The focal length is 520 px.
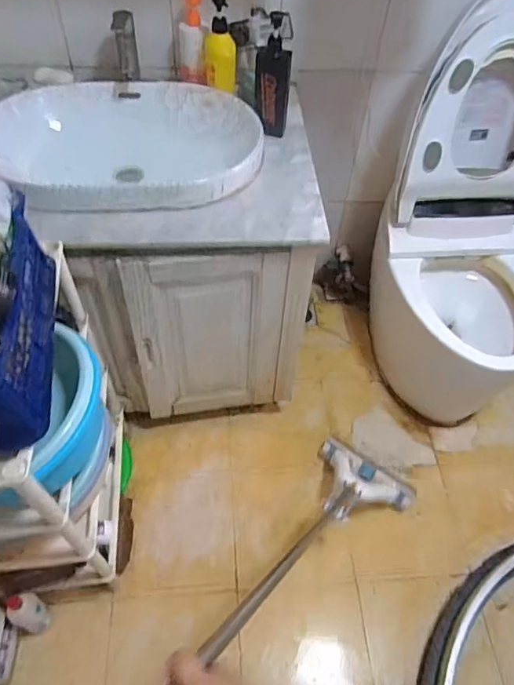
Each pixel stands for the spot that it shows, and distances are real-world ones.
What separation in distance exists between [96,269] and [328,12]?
0.849 m

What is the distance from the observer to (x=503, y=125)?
1340 mm

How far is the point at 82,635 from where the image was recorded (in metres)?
1.189

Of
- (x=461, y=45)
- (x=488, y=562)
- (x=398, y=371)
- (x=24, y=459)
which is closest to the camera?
(x=24, y=459)

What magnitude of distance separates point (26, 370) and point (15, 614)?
686 mm

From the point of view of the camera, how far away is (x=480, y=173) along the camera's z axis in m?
1.391

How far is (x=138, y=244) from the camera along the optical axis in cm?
99.5

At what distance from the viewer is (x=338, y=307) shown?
1.894m

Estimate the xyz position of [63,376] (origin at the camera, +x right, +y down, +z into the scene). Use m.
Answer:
(-0.351, 0.062, 0.944)

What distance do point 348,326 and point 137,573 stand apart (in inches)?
40.93

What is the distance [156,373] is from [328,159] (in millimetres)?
803

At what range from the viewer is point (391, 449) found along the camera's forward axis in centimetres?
153.6

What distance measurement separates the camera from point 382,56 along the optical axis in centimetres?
133.0

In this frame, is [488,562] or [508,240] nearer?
[488,562]

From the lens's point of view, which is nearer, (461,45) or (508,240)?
(461,45)

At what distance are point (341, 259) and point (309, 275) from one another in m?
0.758

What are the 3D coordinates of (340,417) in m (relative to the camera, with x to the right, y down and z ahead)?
(0.266, 0.237, 1.638)

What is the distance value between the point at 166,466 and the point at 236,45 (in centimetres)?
108.3

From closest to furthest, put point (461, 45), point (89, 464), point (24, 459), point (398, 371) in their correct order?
point (24, 459) < point (89, 464) < point (461, 45) < point (398, 371)

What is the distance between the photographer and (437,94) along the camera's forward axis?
1229mm

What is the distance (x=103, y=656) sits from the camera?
3.882 feet

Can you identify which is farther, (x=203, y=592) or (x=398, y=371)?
(x=398, y=371)

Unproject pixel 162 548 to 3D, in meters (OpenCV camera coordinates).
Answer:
(-0.244, 0.534, 1.331)
